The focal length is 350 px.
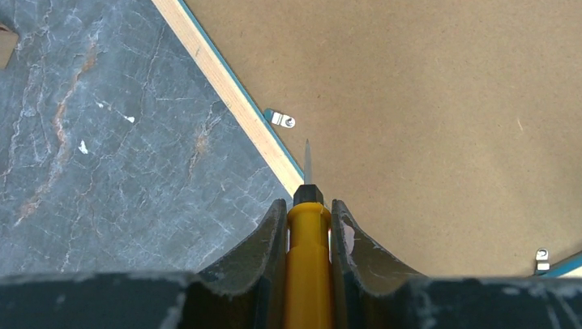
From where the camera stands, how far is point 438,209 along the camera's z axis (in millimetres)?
243

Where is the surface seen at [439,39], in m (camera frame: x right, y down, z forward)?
(0.094, -0.079, 0.214)

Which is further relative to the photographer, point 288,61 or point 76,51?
point 76,51

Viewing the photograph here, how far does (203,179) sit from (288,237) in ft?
0.58

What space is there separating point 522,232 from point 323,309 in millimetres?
214

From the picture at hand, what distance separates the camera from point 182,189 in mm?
280

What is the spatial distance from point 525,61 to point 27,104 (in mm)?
355

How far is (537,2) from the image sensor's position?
0.657 ft

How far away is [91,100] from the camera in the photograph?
27.1 centimetres

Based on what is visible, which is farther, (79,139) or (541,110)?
(79,139)

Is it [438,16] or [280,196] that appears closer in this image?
[438,16]

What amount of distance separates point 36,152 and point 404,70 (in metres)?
0.29

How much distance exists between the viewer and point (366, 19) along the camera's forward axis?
0.22 meters

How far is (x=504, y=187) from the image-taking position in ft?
0.76

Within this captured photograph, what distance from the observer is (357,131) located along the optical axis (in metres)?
0.24

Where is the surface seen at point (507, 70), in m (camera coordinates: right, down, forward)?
(0.138, -0.060, 0.212)

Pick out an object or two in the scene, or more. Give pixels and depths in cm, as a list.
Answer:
- yellow screwdriver (308, 253): 10.8 cm

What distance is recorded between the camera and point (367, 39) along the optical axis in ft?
0.73
